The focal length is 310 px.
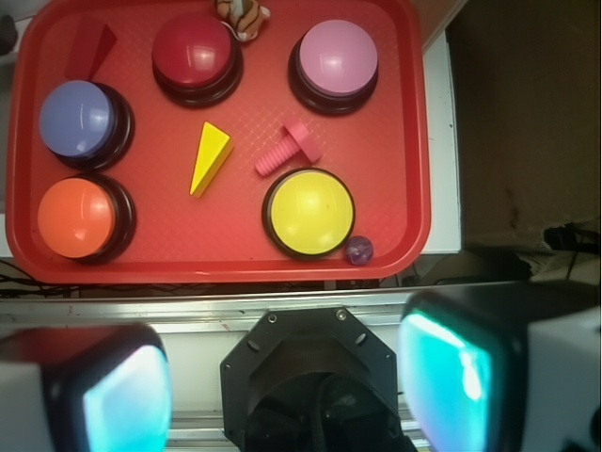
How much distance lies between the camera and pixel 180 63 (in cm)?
26.1

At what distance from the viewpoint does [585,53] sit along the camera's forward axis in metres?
0.207

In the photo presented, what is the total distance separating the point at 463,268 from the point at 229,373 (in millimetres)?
250

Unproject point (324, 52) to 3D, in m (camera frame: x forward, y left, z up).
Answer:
(0.266, -0.033, 0.156)

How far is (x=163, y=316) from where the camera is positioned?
0.273 meters

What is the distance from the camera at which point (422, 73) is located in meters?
0.294

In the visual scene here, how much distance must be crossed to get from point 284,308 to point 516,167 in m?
0.267

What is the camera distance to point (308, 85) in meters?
0.274

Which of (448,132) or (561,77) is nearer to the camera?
(561,77)

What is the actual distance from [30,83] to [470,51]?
45.4 centimetres

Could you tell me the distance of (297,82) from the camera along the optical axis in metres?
0.282

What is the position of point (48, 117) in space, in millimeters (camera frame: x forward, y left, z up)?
(259, 212, 101)

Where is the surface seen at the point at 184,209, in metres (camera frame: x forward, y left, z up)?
(0.291, 0.095, 0.020)

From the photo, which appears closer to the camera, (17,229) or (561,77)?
(561,77)

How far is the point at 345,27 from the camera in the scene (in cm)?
26.9

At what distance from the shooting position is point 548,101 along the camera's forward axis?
25.1 centimetres

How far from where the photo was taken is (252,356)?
0.258 metres

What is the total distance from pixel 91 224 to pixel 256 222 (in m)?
0.142

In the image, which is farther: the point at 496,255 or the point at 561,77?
the point at 496,255

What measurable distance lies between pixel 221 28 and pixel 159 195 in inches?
6.28

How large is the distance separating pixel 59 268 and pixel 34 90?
182 millimetres
